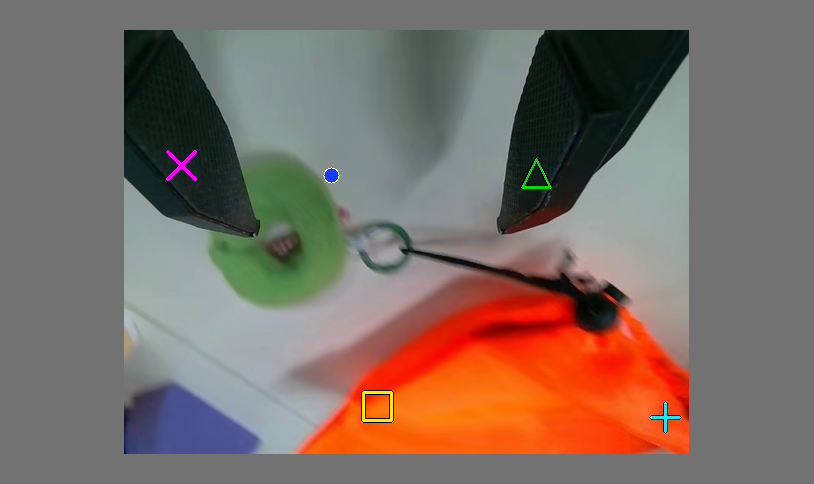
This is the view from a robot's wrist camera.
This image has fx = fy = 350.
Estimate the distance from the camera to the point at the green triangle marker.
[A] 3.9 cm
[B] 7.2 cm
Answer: B
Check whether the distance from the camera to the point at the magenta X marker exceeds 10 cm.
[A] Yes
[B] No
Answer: B
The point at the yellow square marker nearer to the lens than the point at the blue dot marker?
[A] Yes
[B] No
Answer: B
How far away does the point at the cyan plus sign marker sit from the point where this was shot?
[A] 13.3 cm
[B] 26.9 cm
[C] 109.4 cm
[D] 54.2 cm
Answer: A
